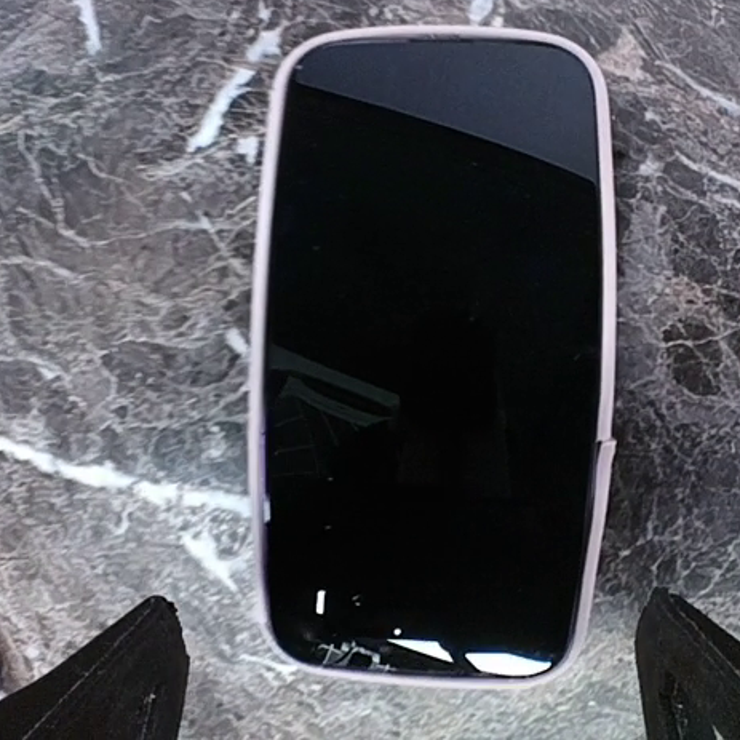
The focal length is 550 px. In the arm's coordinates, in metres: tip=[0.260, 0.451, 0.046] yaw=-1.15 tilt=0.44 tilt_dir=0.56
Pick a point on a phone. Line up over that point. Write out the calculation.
Phone: at (433, 312)
Going straight down, the gripper lands at: (417, 595)
Error right in the picture ≈ 0.004 m
Error up in the picture ≈ 0.061 m
Picture right, in the arm's axes = (cos(yaw), sin(yaw)) = (cos(-1.15), sin(-1.15)) = (0.408, -0.913)
Picture up, in the arm's axes = (-sin(yaw), cos(yaw)) = (0.913, 0.408)
Move = error right · picture right + error up · picture up = 0.004 · (0.408, -0.913) + 0.061 · (0.913, 0.408) = (0.057, 0.021) m
Goal = tip + move = (0.260, 0.451) + (0.057, 0.021) = (0.317, 0.472) m
Length of the move = √(0.057² + 0.021²) = 0.061 m
Lined up already (within 0.02 m)? 0.061 ≥ 0.02, so no
